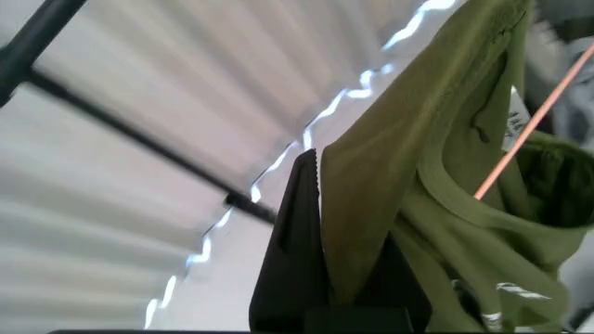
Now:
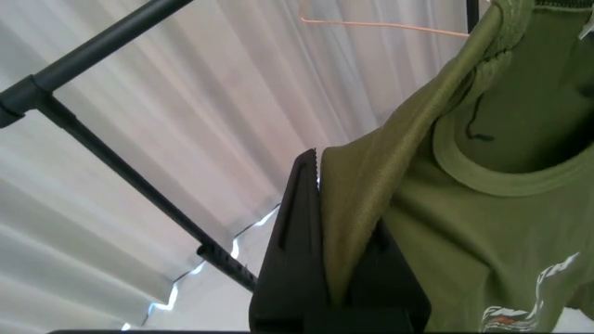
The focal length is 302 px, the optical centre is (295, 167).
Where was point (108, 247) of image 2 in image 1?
[134, 213]
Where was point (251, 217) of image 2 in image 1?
[264, 162]
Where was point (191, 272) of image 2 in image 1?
[217, 224]
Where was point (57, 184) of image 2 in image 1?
[69, 162]
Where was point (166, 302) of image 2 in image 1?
[201, 254]
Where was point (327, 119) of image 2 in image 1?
[326, 47]
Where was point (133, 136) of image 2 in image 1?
[130, 101]
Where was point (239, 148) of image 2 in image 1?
[241, 95]
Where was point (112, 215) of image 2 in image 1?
[131, 183]
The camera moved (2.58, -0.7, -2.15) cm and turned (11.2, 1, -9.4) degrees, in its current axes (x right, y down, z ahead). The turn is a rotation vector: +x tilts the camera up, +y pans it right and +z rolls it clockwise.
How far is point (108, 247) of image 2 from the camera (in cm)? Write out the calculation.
Same point in image 1: (134, 213)
Lens distortion: small
Corrected for the turn = (134, 213) rotated by (-11.2, -1, 9.4) degrees = (110, 247)
Shift in x = 110 - 108 = 2 px, too small to triangulate
Depth ≈ 129.1 cm
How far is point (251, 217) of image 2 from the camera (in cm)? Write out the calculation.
Same point in image 1: (264, 162)
Lens distortion: small
Corrected for the turn = (264, 162) rotated by (-11.2, -1, 9.4) degrees = (255, 216)
Shift in x = 255 - 251 = 4 px, too small to triangulate
Depth ≈ 157.5 cm
